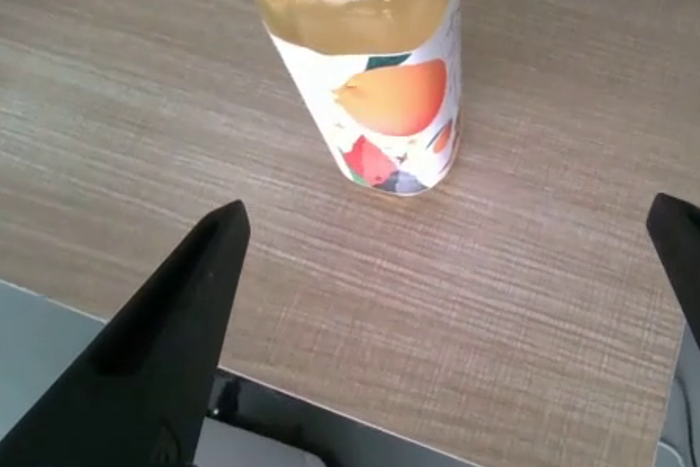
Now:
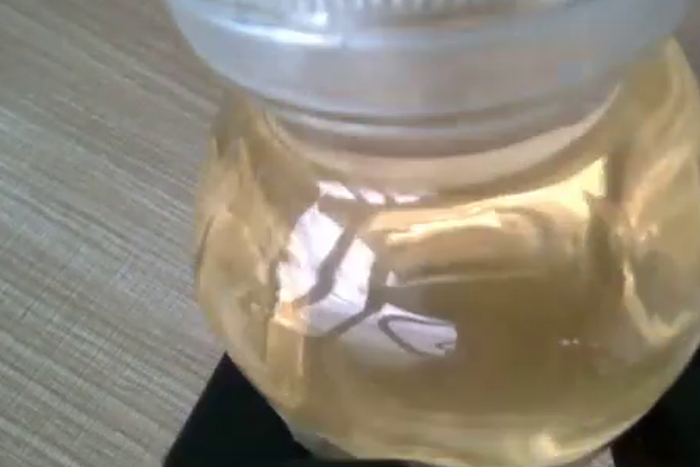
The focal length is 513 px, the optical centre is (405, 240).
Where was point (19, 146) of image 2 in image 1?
[80, 40]
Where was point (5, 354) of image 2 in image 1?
[108, 158]
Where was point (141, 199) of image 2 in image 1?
[165, 57]
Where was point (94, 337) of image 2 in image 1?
[156, 140]
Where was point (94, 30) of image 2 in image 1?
out of view
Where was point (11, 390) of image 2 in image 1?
[117, 176]
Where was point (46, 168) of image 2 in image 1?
[101, 50]
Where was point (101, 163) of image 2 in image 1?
[134, 40]
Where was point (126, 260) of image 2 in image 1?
[164, 95]
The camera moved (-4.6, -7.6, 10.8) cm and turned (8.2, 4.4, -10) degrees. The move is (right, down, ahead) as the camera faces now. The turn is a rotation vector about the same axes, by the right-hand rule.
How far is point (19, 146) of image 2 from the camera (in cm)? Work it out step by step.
Same point in image 1: (80, 40)
Lens distortion: small
Without the rotation = (80, 40) rotated by (-8.2, -4.4, 10) degrees = (75, 57)
Shift in y = 57 - 146 = -89 px
Pixels from centre = 57 - 240 = -183 px
Depth = (focal length * move down - pixels from centre * move ahead) / shift = (513 * (-7.6) - (-183) * 10.8) / (-89) = (-3898.8 - (-1976.4)) / (-89) = -1922.4 / (-89) = 21.6 cm
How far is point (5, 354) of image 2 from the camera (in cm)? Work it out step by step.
Same point in image 1: (108, 158)
Lens distortion: small
Without the rotation = (108, 158) rotated by (-8.2, -4.4, 10) degrees = (73, 175)
Shift in y = 175 - 354 = -179 px
Pixels from centre = 175 - 240 = -65 px
Depth = (focal length * move down - pixels from centre * move ahead) / shift = (513 * (-7.6) - (-65) * 10.8) / (-179) = (-3898.8 - (-702)) / (-179) = -3196.8 / (-179) = 17.9 cm
